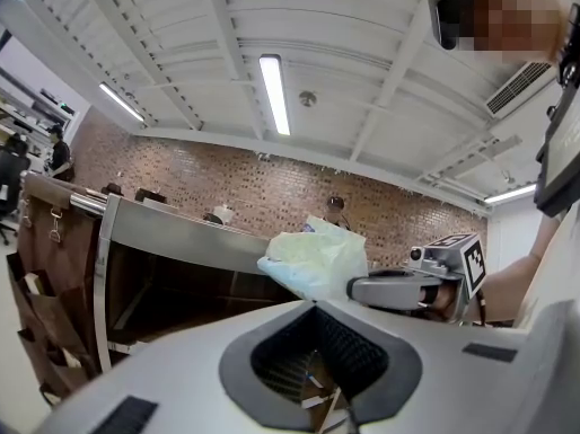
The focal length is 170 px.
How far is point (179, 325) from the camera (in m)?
0.370
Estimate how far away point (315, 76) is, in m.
1.592
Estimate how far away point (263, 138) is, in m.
2.864
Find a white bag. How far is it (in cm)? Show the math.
Pixel: (315, 264)
Endpoints: (297, 295), (337, 227)
Span in pixels = sqrt((337 - 297)^2 + (295 - 227)^2) = 79 px
Physical span: about 8.9 cm
Distance from the camera = focal length * physical span / span in pixels = 170 * 8.9 / 79 = 19.2 cm
